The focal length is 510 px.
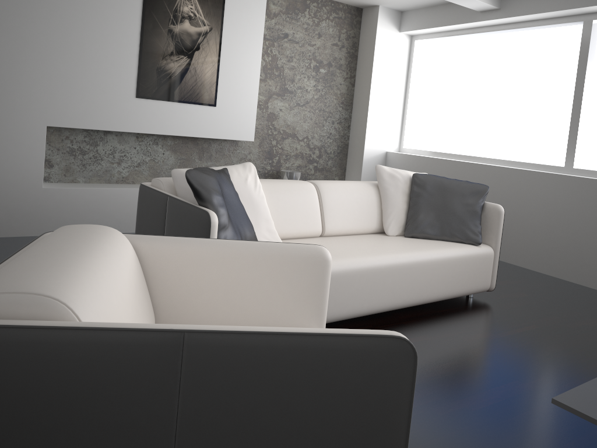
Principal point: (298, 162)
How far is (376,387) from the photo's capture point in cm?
101

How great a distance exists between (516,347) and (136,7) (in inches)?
147

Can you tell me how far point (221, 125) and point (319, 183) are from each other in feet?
5.73

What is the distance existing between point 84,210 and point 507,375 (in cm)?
335

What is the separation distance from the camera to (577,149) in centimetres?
447

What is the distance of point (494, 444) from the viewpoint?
5.98 feet

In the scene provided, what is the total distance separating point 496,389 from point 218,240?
145 centimetres

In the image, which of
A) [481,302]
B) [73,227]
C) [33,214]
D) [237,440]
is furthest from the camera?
[33,214]

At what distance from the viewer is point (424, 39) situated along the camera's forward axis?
5.94 metres

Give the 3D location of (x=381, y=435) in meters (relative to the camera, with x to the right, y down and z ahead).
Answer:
(0.17, 0.54, 1.02)

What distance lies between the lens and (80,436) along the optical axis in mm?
917

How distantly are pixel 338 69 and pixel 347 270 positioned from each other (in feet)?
11.9

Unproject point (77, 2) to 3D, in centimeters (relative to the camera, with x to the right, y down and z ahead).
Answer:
(-174, -126, 403)

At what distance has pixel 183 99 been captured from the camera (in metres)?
4.60

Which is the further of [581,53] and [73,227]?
[581,53]

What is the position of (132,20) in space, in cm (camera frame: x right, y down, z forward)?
(-139, -119, 428)

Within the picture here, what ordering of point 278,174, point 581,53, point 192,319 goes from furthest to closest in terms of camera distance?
point 278,174, point 581,53, point 192,319

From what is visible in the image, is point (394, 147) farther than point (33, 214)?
Yes

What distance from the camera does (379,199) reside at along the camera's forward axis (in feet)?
11.9

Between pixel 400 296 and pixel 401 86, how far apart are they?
364 cm

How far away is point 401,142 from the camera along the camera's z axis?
616 centimetres

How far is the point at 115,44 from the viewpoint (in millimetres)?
4229
